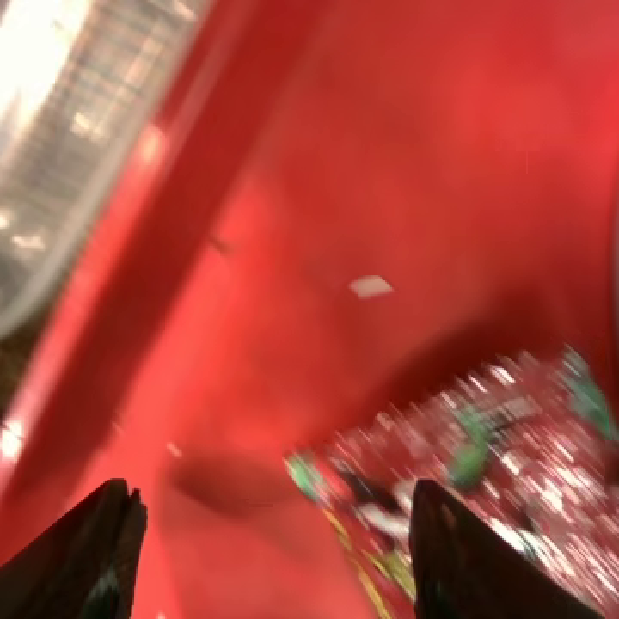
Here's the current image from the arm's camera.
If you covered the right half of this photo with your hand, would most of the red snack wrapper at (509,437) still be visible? no
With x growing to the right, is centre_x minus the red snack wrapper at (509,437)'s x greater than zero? no
